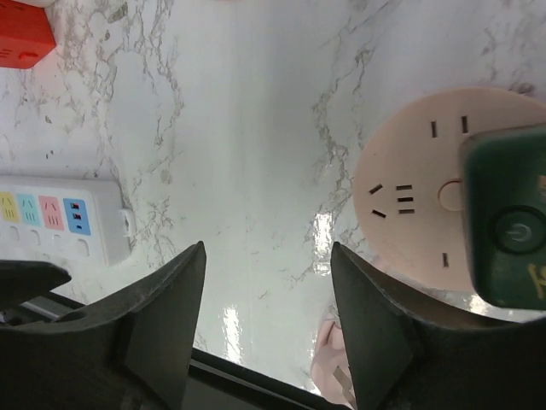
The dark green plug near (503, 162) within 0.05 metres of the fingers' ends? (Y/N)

N.

